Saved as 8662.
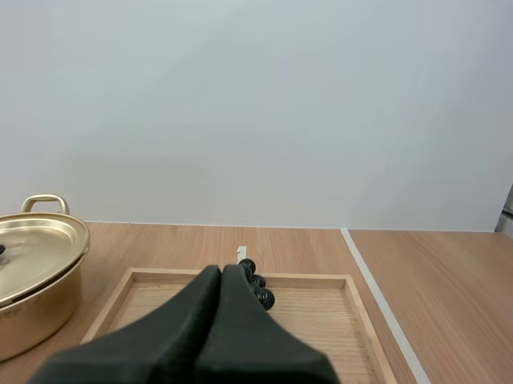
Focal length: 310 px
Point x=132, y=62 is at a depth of 0.408 m.
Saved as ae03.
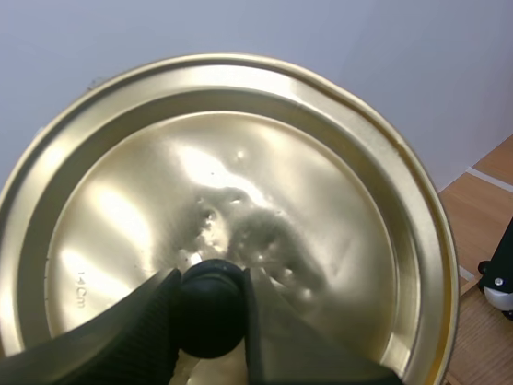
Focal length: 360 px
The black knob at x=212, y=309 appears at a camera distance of 0.114 m.
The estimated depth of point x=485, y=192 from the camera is 0.581 m.
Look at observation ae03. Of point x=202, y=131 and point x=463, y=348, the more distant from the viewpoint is point x=463, y=348.
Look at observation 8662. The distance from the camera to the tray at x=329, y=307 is 0.334 m.
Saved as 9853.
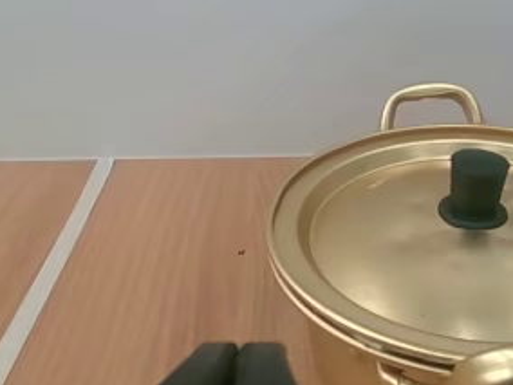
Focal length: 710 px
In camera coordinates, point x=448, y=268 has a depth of 0.253 m.
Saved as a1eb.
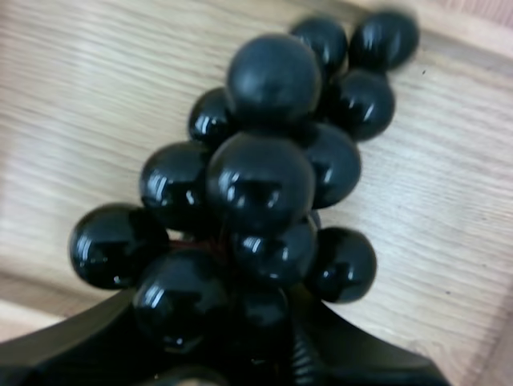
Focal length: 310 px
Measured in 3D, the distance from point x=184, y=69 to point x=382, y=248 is 0.110 m.
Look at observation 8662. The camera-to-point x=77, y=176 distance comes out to 0.476 m.
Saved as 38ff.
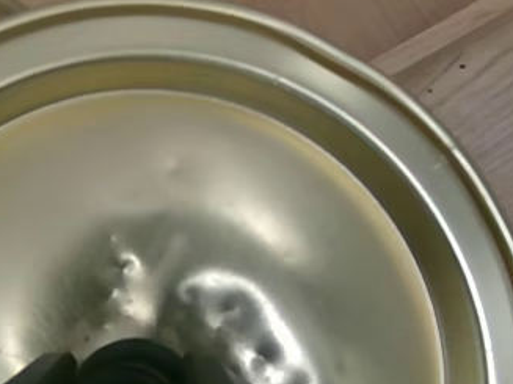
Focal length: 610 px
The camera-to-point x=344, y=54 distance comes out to 0.139 m.
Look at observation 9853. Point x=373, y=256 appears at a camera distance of 0.268 m.
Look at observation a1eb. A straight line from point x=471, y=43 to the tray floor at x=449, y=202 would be 0.060 m long.
